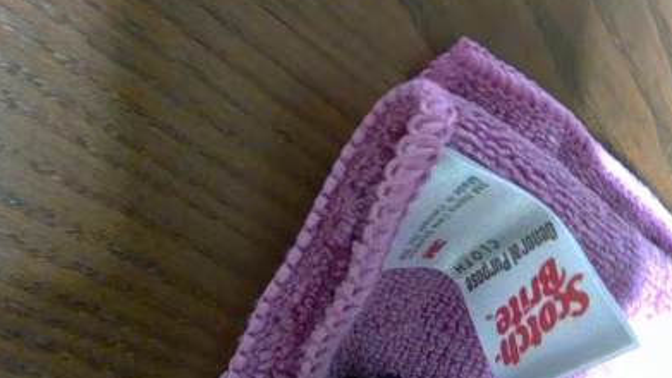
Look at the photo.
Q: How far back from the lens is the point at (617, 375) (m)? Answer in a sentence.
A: The point at (617, 375) has a depth from the camera of 0.128m.
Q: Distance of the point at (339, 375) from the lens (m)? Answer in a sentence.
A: Looking through the camera, the point at (339, 375) is about 0.088m away.
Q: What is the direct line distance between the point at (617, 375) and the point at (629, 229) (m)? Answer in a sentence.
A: Between the point at (617, 375) and the point at (629, 229), the distance is 0.037m.
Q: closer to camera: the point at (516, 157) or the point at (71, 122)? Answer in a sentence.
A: Measured from the camera, the closer of the point at (516, 157) and the point at (71, 122) is the point at (71, 122).
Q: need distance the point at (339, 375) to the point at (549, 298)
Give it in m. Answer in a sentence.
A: In the real scene, the point at (339, 375) and the point at (549, 298) are separated by 0.038m, point to point.
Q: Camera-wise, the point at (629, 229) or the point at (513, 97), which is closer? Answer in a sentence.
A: Of the point at (629, 229) and the point at (513, 97), the lower depth value goes to the point at (513, 97).
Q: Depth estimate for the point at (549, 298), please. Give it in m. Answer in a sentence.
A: The point at (549, 298) has a depth from the camera of 0.094m.
